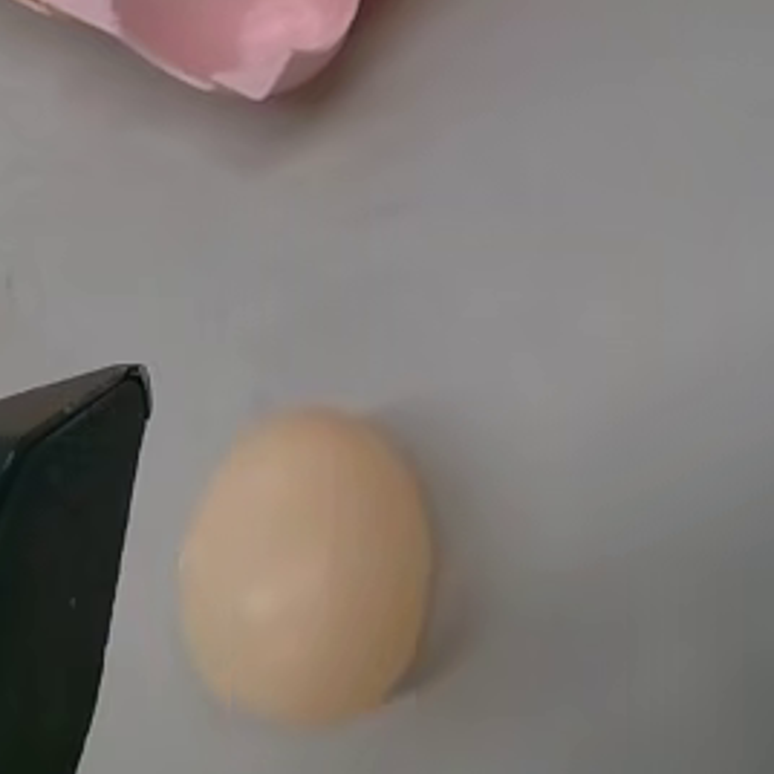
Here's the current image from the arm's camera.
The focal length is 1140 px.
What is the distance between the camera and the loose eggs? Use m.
0.156 m
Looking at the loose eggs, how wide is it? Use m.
0.036 m
